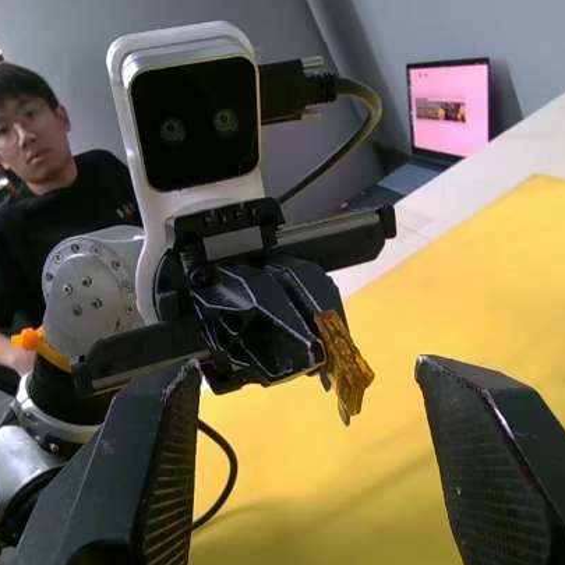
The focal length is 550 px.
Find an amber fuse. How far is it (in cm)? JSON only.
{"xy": [343, 367], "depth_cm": 10.9}
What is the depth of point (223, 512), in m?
0.388
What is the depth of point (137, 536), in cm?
6.0
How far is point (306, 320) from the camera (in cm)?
11.9
